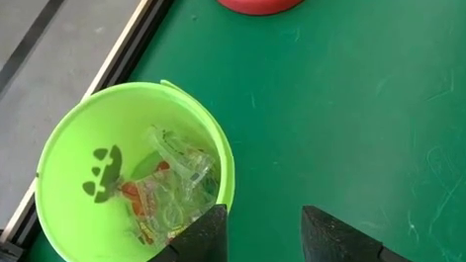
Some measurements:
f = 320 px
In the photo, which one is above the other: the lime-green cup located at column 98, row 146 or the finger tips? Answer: The lime-green cup located at column 98, row 146
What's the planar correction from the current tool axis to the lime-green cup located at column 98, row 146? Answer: Left: 13.7 cm and down: 3.0 cm
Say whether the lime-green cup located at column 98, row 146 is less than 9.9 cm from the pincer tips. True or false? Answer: False
